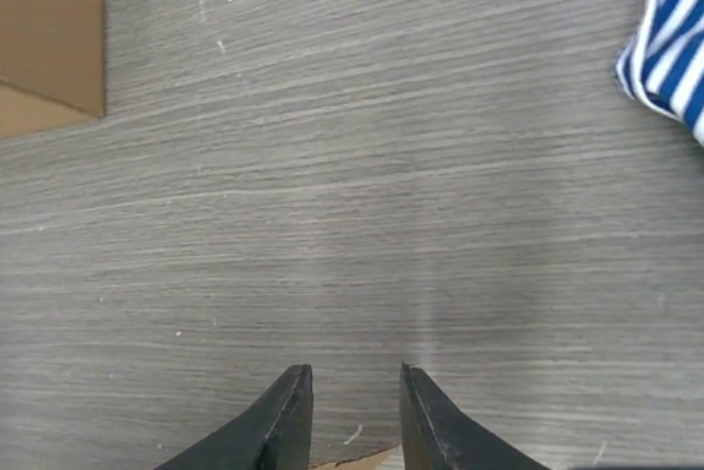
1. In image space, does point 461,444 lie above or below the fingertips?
Below.
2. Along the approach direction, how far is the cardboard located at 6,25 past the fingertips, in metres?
0.167 metres.
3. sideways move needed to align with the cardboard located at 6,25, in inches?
Left by 5.9 inches.
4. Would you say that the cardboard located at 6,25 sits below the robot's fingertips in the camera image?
No.
